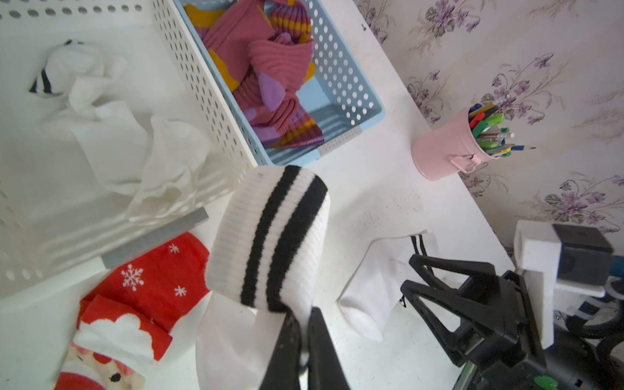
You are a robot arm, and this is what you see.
Q1. Looking at this photo, what's the depth of the spot at (x=132, y=361)?
A1. 20.7 centimeters

Q2. So how far away from us is the spot at (x=492, y=311) in this picture?
A2. 20.7 centimeters

Q3. Compared with the spot at (x=479, y=273), is the spot at (x=498, y=341) farther from the camera? Answer yes or no.
A3. no

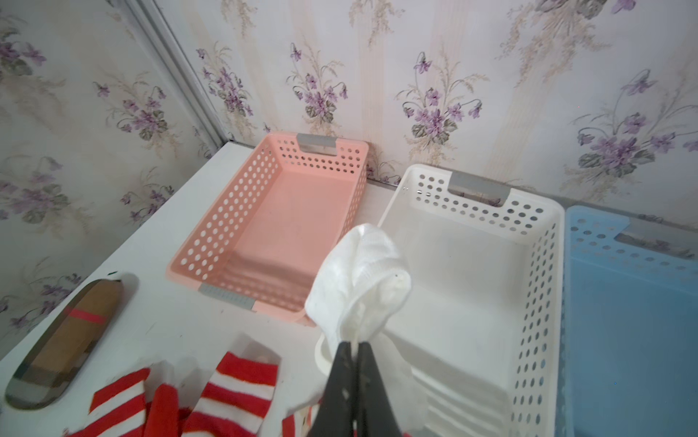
Q4. Looking at this photo, what's the depth of the spot at (x=625, y=172)?
A4. 32.4 centimeters

Q5. So how far away from us is the spot at (x=90, y=169) in this picture?
A5. 45.4 centimeters

Q6. Compared with the spot at (x=368, y=345), is the spot at (x=563, y=109) farther from the camera? Answer yes or no.
A6. yes

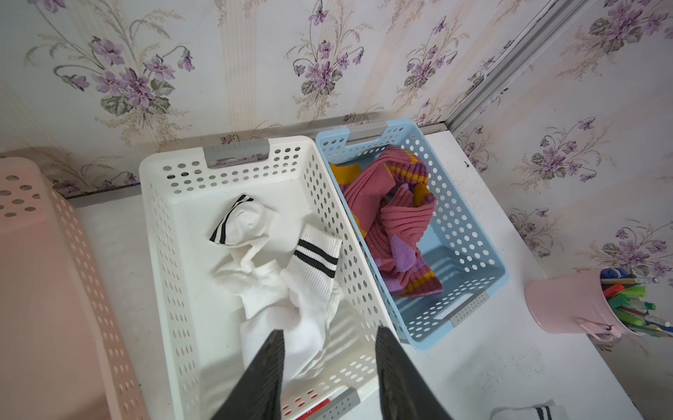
Q7. Looking at this photo, what's the depth of the spot at (x=255, y=405)?
A7. 6.1 centimeters

Q8. So how far away from us is the spot at (x=387, y=368) in this picture?
A8. 7.8 centimeters

Q9. Compared with the spot at (x=99, y=344), is the spot at (x=291, y=91) farther from the camera? Answer yes or no.
A9. yes

